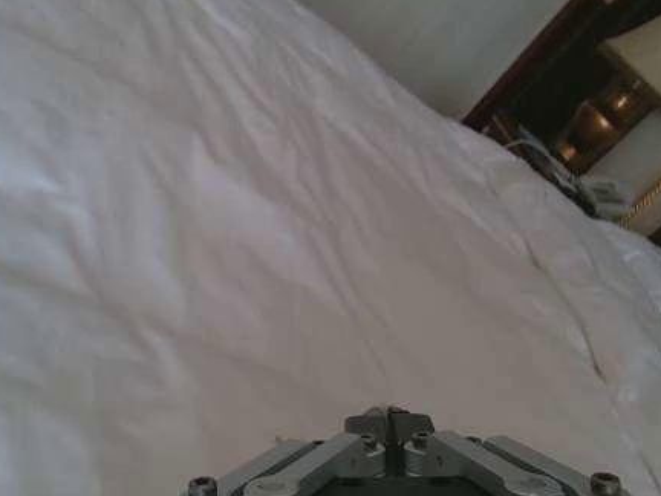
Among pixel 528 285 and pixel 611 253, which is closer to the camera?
pixel 528 285

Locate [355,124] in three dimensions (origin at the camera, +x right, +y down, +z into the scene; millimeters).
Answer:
(46, -219, 1094)

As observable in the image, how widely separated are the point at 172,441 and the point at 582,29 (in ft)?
12.151

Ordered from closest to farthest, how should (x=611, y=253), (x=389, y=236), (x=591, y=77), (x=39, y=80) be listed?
(x=39, y=80)
(x=389, y=236)
(x=611, y=253)
(x=591, y=77)

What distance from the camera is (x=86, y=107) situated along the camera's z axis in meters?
0.573

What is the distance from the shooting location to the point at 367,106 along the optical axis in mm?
1246

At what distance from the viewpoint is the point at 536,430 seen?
2.295 feet

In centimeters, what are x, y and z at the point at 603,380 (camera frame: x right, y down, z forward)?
(43.6, 21.1, 93.2)

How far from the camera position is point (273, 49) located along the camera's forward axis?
1.092 m

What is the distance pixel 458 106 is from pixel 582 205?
1.810 meters

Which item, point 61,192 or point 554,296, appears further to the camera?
point 554,296

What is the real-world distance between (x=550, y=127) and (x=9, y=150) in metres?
3.381

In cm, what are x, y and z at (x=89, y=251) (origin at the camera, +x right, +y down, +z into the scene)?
(-17.9, 0.3, 45.7)

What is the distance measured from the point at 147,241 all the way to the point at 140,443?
0.188 meters

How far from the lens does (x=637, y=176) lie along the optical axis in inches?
98.14

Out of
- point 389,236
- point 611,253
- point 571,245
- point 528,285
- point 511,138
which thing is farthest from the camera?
point 511,138

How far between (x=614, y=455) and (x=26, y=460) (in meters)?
0.732

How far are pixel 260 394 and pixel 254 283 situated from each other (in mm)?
121

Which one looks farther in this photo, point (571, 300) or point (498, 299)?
point (571, 300)

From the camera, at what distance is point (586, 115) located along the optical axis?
8.130ft

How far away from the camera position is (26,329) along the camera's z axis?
1.230 feet

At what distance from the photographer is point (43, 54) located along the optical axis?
595 millimetres

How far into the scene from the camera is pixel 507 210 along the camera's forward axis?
1366 millimetres
